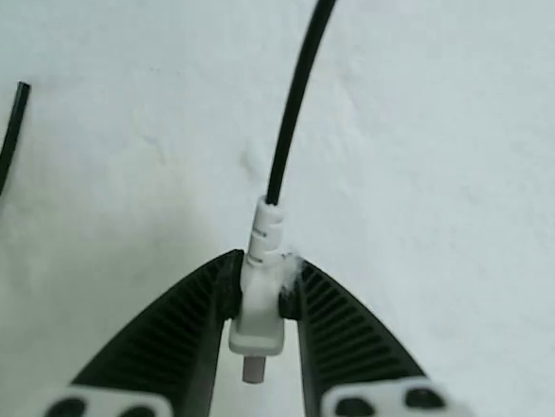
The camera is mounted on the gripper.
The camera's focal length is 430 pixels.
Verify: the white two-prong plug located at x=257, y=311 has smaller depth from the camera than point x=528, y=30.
Yes.
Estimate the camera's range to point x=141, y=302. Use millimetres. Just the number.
188
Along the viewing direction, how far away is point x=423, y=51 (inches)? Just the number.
7.5
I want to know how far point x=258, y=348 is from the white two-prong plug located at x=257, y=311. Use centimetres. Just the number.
1.1
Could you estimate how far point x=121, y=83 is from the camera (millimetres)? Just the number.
198
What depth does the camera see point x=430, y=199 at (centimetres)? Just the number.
18.4
